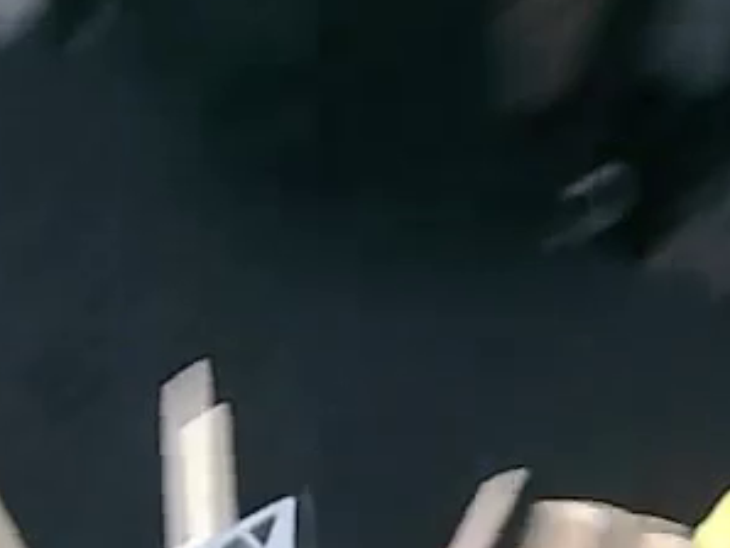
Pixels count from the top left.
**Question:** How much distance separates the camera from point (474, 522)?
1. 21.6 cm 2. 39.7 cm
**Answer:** 2. 39.7 cm

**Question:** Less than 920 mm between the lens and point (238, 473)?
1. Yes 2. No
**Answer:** 1. Yes

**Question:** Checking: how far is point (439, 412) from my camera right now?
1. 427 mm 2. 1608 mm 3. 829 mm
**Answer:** 1. 427 mm

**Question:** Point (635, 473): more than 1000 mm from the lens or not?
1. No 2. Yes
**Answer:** 1. No

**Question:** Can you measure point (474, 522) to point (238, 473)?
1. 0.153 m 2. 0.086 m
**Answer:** 2. 0.086 m

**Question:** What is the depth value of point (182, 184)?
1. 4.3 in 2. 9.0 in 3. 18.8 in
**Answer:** 3. 18.8 in

